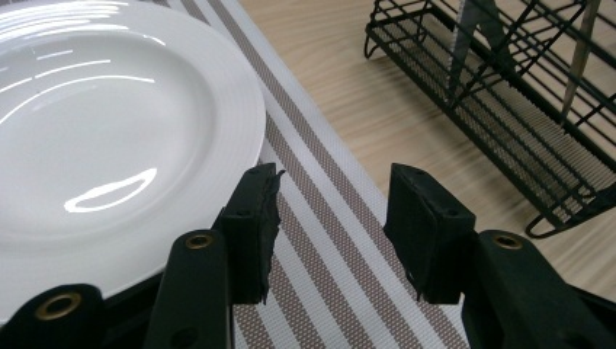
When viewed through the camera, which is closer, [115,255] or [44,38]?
[115,255]

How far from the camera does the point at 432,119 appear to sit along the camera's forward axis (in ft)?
0.84

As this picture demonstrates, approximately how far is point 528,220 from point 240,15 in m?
0.29

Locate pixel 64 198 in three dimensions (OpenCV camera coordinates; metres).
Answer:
(-0.138, 0.013, 0.177)

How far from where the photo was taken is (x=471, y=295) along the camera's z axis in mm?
72

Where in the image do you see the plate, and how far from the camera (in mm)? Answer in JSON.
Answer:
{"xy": [109, 146], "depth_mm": 198}

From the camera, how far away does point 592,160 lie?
250 millimetres

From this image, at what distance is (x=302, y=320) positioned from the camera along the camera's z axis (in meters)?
0.17

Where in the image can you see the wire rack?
[509,109]

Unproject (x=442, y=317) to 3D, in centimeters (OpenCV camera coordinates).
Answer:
(7.6, 8.1, 17.7)

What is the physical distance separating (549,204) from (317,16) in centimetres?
25.5

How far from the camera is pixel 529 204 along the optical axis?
0.23m

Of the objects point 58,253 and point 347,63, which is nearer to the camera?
point 58,253

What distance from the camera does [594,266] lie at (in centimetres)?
20.7

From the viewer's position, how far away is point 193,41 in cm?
21.8

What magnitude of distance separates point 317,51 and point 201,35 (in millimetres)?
103

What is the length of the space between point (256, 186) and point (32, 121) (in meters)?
0.20

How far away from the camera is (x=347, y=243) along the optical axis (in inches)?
7.57

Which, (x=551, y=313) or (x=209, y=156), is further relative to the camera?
(x=209, y=156)
